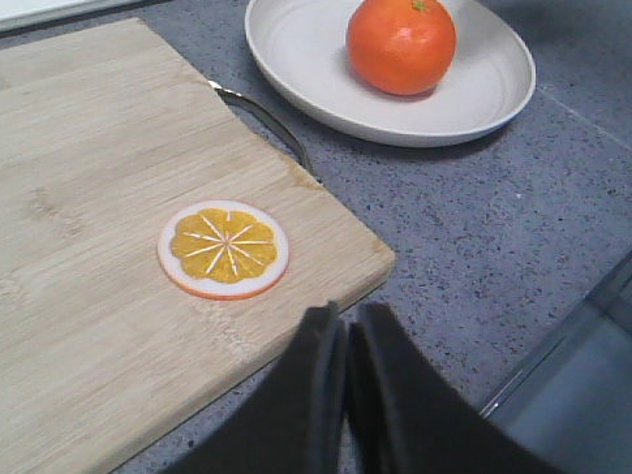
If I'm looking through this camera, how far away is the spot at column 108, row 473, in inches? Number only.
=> 9.4
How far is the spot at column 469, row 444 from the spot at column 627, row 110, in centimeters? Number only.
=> 45.3
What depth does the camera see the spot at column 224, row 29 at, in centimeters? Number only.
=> 44.8
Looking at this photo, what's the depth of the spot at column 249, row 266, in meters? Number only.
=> 0.285
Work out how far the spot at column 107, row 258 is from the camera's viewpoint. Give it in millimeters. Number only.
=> 283
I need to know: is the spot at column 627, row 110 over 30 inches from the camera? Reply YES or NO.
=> NO
